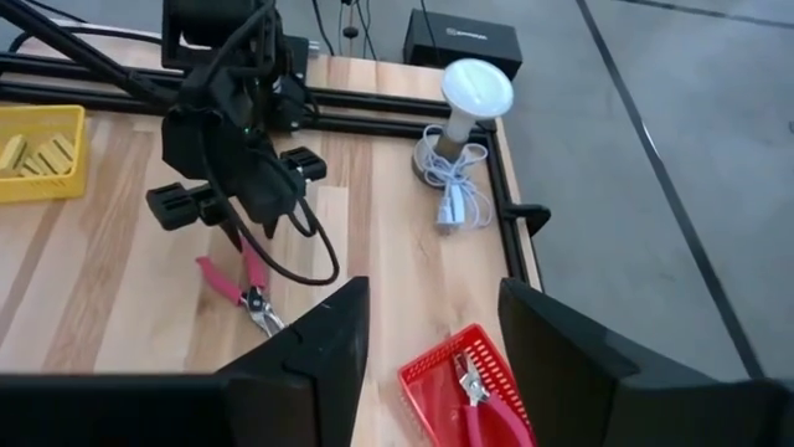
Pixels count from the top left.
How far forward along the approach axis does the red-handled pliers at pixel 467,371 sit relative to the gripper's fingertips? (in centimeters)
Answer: 28.0
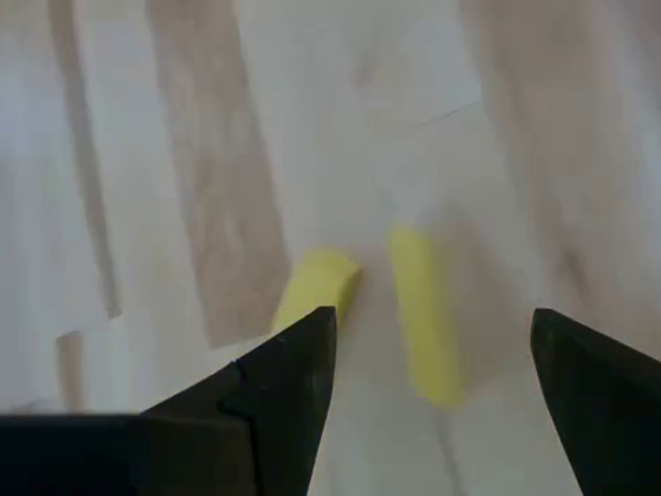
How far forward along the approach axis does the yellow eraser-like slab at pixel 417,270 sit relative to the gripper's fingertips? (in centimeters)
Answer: 4.5
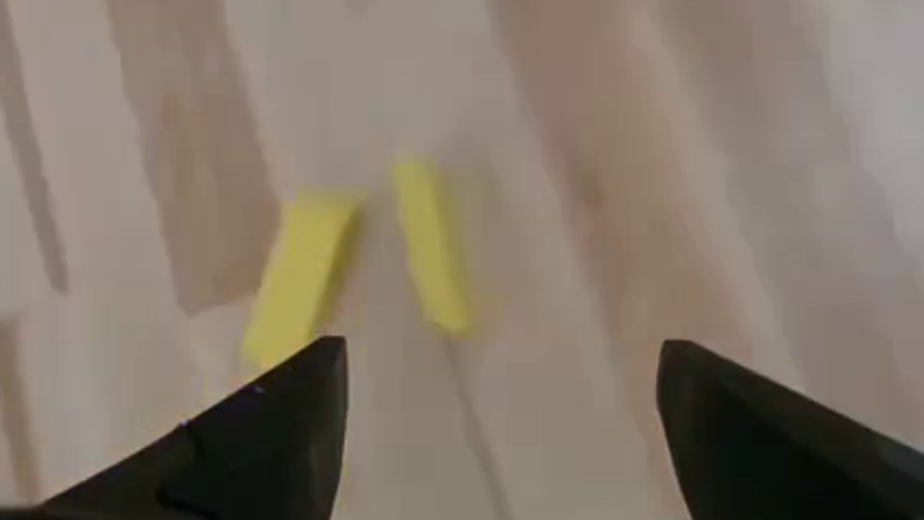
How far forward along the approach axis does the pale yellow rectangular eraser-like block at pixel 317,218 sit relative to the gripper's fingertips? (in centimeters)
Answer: 12.4
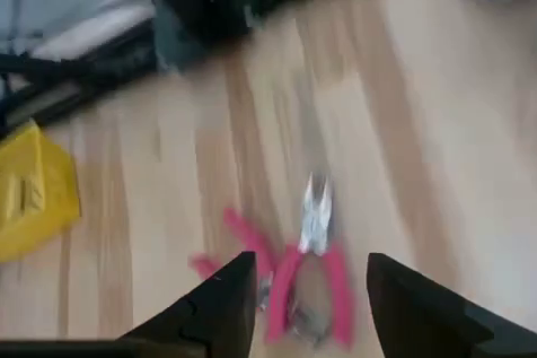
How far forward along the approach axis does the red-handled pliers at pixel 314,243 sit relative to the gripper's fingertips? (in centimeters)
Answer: 17.2
